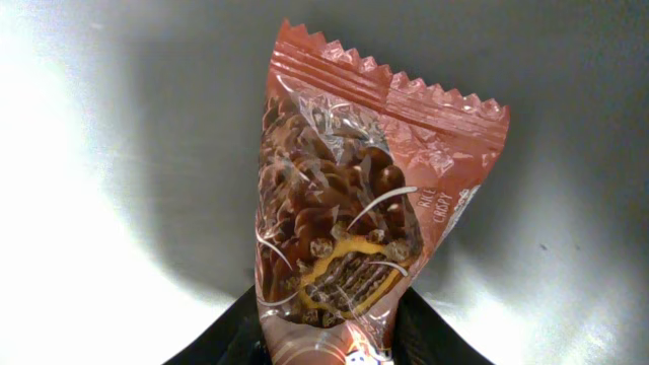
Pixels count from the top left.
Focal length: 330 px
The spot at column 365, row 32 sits 2.9 in from the camera.
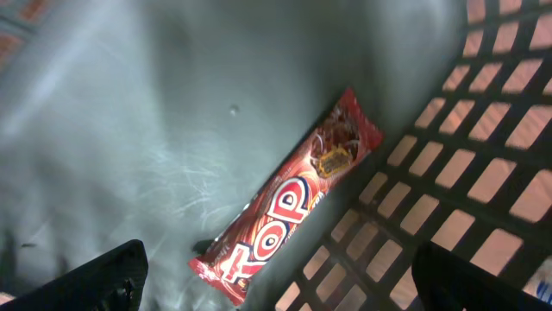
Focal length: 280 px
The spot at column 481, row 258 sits 5.4 in from the camera.
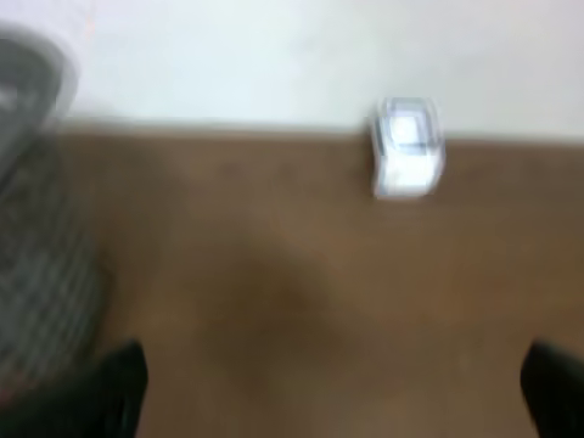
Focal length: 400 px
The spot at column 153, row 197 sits 22.2 in from the camera.
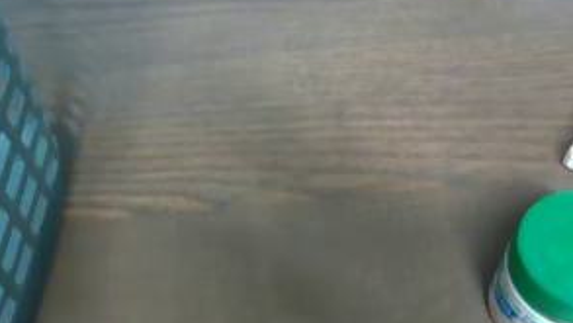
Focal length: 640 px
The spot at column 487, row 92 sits 18.9 in from the camera.
